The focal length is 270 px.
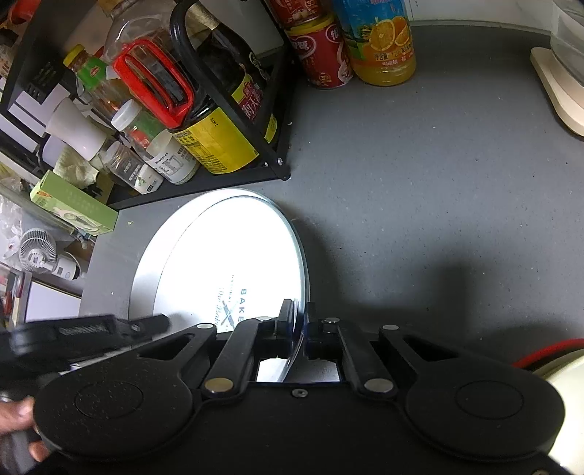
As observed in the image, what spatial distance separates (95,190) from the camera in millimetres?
391

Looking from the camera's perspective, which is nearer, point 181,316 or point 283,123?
point 181,316

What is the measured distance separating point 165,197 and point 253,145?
0.635 ft

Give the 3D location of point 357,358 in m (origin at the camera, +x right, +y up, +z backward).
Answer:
(0.017, -0.033, -0.071)

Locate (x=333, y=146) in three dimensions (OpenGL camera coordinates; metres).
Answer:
(0.037, 0.104, -0.275)

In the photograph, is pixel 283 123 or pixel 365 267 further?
pixel 283 123

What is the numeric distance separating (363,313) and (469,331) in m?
0.087

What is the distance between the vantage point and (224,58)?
0.672 ft

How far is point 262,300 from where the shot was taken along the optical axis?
0.606 ft

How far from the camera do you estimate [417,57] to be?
0.919 feet

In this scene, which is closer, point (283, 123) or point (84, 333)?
point (84, 333)

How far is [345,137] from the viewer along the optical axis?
0.896 ft

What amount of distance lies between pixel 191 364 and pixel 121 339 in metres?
0.134

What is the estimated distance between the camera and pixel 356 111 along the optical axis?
0.282m

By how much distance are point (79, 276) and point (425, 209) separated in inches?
57.20

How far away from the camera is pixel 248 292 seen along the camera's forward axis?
7.65 inches

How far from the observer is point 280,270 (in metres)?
0.179
